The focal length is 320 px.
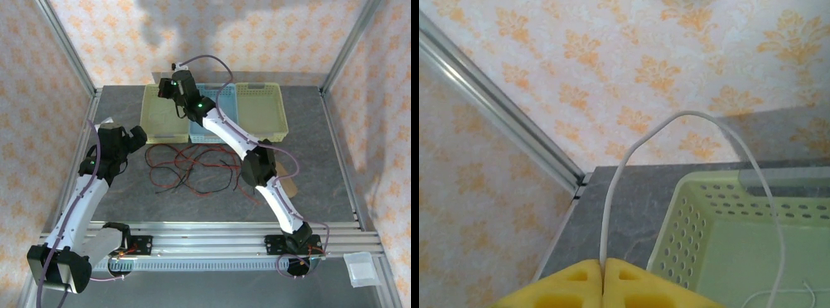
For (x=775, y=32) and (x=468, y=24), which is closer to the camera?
(x=775, y=32)

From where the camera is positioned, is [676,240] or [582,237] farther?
[582,237]

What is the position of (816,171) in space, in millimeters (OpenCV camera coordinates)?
(161, 14, 280)

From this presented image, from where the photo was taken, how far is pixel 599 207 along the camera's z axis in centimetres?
52.8

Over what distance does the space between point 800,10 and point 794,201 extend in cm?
16.7

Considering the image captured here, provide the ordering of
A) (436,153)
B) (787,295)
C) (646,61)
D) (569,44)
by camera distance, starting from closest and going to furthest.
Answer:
(787,295), (646,61), (569,44), (436,153)

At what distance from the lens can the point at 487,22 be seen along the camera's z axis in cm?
40.3

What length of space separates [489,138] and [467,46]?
149 mm

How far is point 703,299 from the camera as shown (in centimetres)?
6.9

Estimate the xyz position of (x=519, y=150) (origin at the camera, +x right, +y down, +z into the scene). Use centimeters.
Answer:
(-18.9, -0.7, 57.3)

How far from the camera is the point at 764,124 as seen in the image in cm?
37.2

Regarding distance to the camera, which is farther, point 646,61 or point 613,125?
point 613,125

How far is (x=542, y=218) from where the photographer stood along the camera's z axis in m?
0.603

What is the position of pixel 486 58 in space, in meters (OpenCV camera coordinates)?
(-0.203, -0.141, 0.464)

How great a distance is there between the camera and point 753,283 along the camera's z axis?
32.5cm

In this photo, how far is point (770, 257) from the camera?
33.3 centimetres

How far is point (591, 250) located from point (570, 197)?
19.9 centimetres

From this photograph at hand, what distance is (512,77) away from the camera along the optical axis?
48.1cm

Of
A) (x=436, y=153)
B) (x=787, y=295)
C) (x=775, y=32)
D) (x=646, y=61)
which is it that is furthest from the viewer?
(x=436, y=153)

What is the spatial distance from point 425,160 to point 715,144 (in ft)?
1.344

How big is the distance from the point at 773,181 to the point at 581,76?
26.0 cm

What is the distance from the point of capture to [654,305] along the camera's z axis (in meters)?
0.073

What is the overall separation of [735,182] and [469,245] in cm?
41.0
